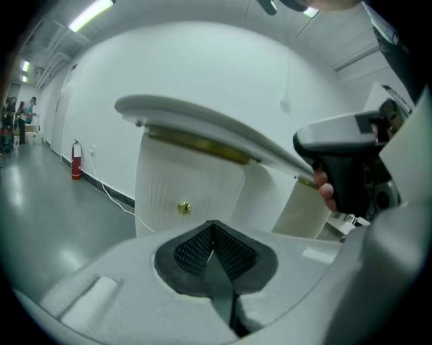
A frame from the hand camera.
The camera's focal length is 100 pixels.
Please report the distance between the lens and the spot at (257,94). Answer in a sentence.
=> The z-distance from the camera to the spot at (257,94) is 26.1 inches.
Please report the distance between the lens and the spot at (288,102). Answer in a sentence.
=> The z-distance from the camera to the spot at (288,102) is 26.0 inches.
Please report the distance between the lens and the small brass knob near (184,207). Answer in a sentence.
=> The z-distance from the camera to the small brass knob near (184,207) is 8.0 inches.
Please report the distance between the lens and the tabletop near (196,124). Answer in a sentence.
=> The z-distance from the camera to the tabletop near (196,124) is 5.4 inches.
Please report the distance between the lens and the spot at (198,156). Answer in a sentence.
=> The z-distance from the camera to the spot at (198,156) is 7.8 inches.
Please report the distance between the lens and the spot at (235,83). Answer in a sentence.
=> The z-distance from the camera to the spot at (235,83) is 25.3 inches.
